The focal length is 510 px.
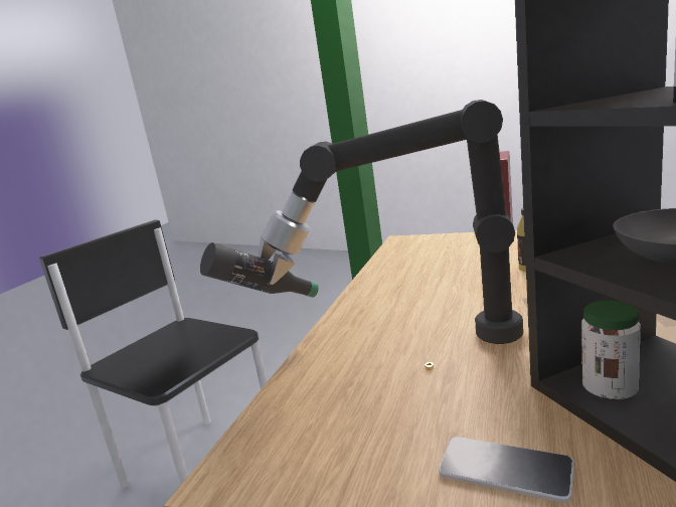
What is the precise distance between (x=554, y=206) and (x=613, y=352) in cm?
20.0

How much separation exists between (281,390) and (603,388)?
48.2 centimetres

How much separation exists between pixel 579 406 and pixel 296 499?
1.256ft

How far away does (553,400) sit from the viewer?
0.71m

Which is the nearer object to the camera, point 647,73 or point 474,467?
point 474,467

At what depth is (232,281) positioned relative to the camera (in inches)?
36.03

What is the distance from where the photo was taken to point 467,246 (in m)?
1.42

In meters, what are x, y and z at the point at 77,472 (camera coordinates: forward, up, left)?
(1.907, -0.809, 0.961)

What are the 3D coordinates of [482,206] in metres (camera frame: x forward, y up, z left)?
(0.836, 0.077, -0.238)

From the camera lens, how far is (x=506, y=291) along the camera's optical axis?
87.4 centimetres

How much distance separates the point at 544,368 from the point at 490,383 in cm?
8.6

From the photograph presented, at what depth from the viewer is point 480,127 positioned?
78.4cm

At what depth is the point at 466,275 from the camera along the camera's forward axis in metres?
1.22

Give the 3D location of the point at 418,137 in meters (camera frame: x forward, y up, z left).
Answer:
(0.827, 0.189, -0.132)

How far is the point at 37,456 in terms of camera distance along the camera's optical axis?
80.49 inches

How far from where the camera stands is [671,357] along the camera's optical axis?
0.74 m

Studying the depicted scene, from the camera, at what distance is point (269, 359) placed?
2524mm

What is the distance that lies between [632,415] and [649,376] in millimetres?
101

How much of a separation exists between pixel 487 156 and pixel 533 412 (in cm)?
38.9
